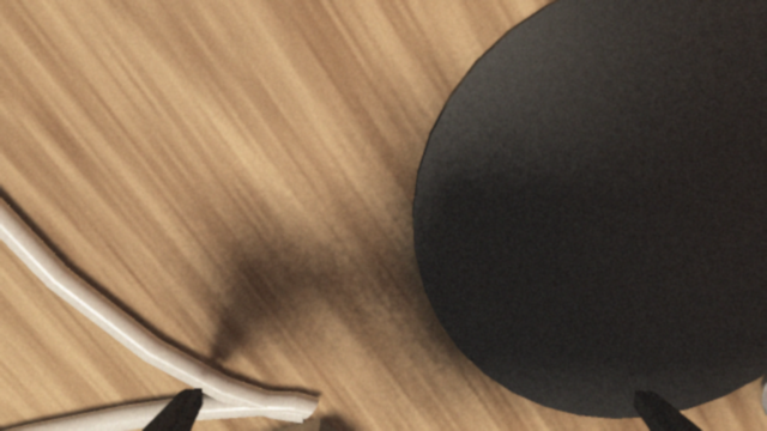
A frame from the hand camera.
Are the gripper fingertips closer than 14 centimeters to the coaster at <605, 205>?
Yes.
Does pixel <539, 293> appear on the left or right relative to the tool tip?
Hmm, right.
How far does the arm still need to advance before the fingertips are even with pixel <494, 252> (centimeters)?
Something like 1 centimeter.
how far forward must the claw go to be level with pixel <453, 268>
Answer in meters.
Roughly 0.01 meters.
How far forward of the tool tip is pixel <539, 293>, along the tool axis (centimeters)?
About 1 centimeter along the axis.
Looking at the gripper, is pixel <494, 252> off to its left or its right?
I'd say right.
